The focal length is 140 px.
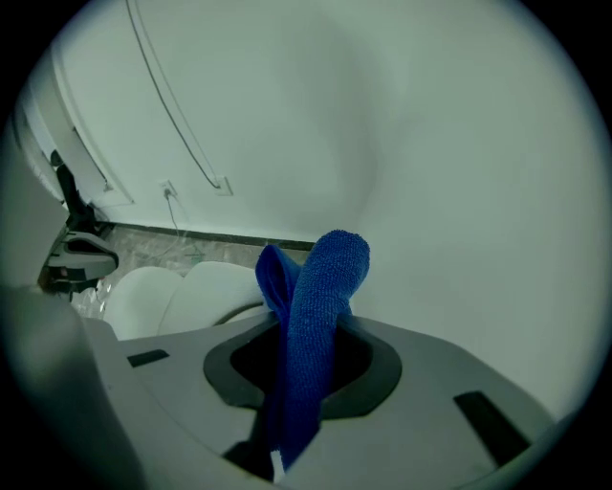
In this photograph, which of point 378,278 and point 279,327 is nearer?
point 279,327

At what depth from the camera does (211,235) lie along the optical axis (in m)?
0.798

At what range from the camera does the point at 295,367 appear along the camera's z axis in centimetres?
6.3

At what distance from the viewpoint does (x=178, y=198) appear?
1.947 ft

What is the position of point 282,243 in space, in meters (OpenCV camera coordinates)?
(-0.135, 0.010, 0.779)

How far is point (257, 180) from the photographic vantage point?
0.497 m

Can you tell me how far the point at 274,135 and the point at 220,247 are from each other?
0.729 metres

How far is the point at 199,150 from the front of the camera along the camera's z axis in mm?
401

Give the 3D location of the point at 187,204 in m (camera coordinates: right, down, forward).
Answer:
(-0.628, -0.197, 0.621)

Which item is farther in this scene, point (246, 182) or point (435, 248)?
point (246, 182)

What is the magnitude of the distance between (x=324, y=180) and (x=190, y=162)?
53.2cm

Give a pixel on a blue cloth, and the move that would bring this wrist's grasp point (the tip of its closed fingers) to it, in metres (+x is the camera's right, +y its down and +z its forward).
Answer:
(325, 278), offset (0.018, -0.030, -0.021)

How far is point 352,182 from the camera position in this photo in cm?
46.6

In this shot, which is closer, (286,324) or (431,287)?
(286,324)

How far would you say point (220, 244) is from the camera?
2.734 ft

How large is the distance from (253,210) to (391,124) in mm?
595

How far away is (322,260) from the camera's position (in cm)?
9.3

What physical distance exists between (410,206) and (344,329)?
0.331 m
